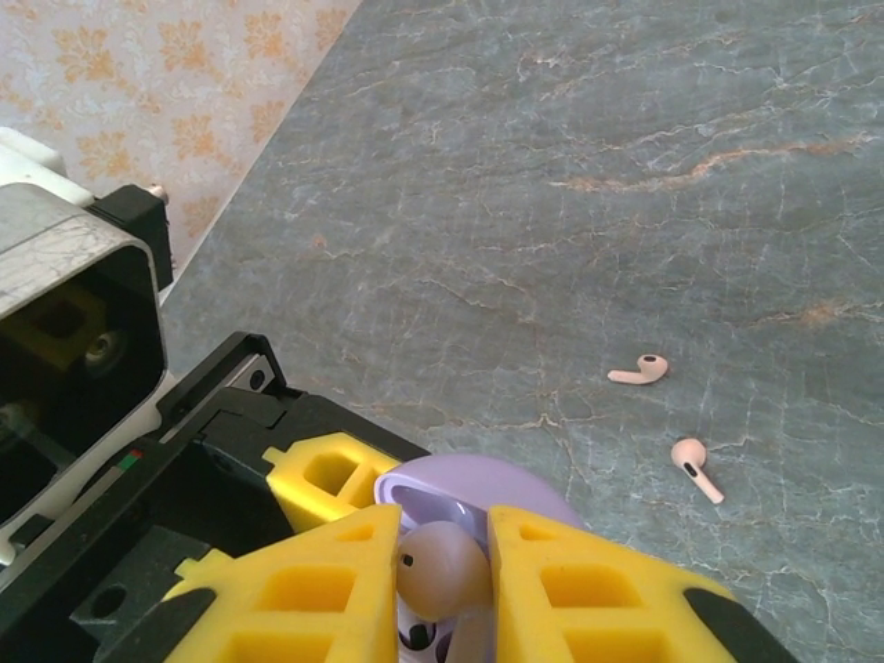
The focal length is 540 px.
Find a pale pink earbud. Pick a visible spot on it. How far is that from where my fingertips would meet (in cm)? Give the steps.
Where the fingertips would meet: pixel (449, 530), depth ~ 9.3 cm
Pale pink earbud: pixel (652, 365), depth ~ 28.8 cm
Ahead = object depth - fingertip depth = 28.8 - 9.3 = 19.5 cm
Right of the fingertips ~ 10.9 cm
Down from the fingertips ~ -1.5 cm
Distance = sqrt(ahead**2 + right**2 + down**2) = sqrt(19.5**2 + 10.9**2 + (-1.5)**2) = 22.4 cm
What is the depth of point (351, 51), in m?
0.578
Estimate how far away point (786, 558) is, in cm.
24.1
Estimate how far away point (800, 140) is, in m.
0.306
